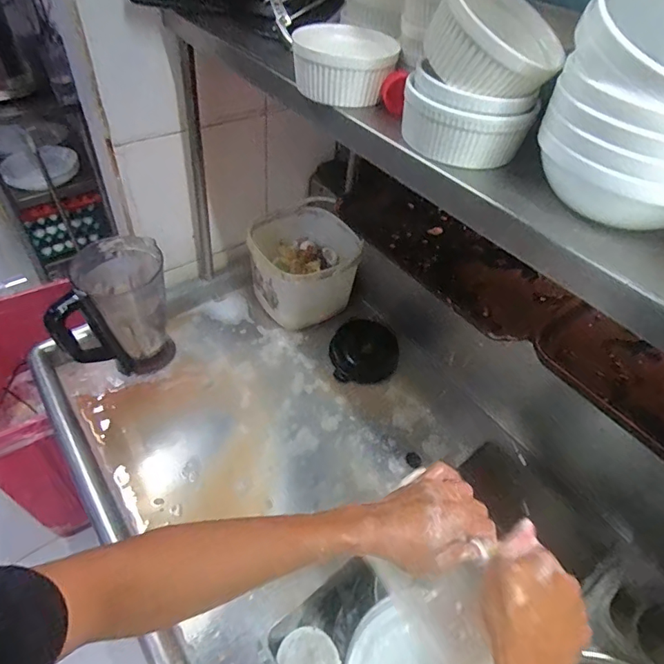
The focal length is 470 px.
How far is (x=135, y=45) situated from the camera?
713 mm

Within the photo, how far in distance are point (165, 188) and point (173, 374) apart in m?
0.363

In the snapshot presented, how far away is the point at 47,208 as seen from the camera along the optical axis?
1826 millimetres

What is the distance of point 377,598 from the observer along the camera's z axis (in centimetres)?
82.6

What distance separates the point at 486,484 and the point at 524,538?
0.450 metres

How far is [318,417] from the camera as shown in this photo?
90.7 cm

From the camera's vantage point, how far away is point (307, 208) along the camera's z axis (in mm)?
1052

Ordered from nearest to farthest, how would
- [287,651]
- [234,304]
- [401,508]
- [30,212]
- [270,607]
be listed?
[401,508]
[270,607]
[287,651]
[234,304]
[30,212]

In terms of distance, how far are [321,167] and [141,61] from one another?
1.337ft

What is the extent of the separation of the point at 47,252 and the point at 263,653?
1942 mm

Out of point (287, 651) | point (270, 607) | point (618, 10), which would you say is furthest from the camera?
point (287, 651)

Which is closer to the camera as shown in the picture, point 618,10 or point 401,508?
point 618,10

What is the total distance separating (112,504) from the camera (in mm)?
810

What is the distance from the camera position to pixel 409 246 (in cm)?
91.4

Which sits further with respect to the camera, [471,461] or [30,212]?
[30,212]

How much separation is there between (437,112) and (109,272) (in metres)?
0.692

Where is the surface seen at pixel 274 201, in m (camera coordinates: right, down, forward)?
(-0.128, -0.292, 1.014)

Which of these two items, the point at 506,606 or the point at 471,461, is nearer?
the point at 506,606

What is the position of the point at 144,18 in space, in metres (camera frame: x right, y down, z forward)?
(-0.274, -0.460, 0.641)

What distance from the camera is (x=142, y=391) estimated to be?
0.896 meters

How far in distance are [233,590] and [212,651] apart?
1.026 ft

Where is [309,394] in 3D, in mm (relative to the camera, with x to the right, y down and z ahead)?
(-44, 118, 933)

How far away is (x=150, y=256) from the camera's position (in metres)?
0.843
